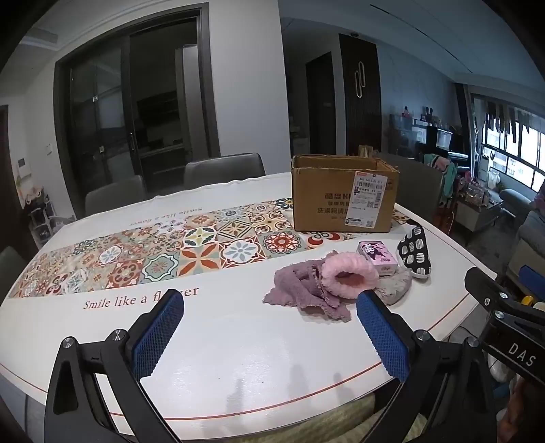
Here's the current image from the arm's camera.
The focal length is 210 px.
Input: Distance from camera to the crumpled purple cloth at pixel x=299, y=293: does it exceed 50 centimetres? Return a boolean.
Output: false
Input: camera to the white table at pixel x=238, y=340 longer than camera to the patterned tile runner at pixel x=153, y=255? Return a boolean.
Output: false
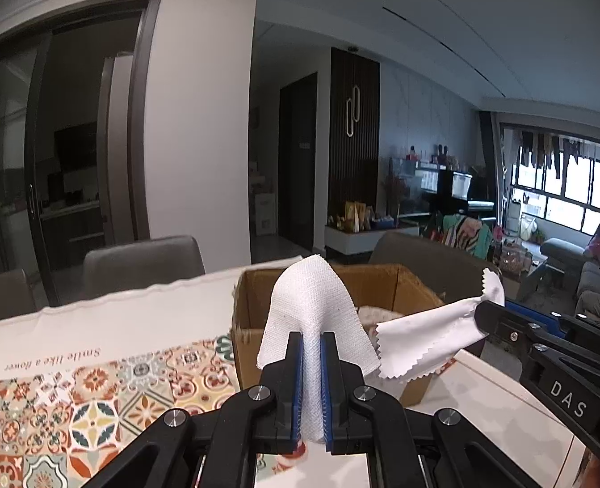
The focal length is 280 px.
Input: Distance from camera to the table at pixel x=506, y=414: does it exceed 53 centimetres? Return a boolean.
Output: false
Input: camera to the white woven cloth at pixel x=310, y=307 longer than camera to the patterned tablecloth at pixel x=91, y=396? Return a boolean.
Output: false
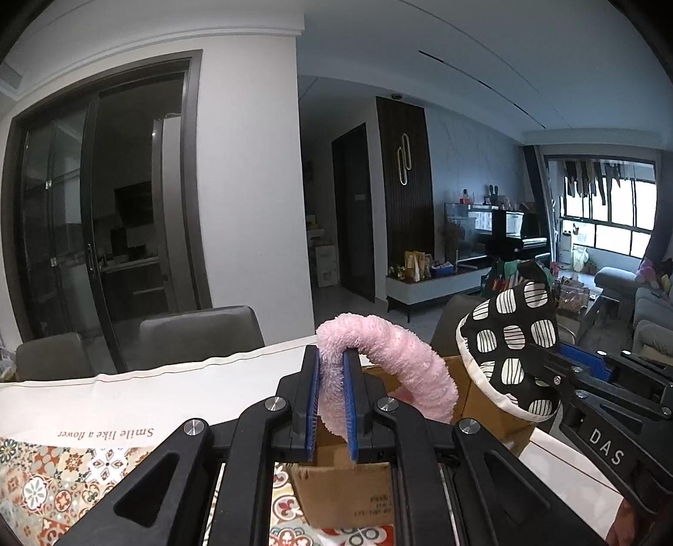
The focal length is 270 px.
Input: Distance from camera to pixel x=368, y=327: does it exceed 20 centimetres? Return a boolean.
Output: false
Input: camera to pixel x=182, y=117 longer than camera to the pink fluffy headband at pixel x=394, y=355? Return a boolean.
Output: true
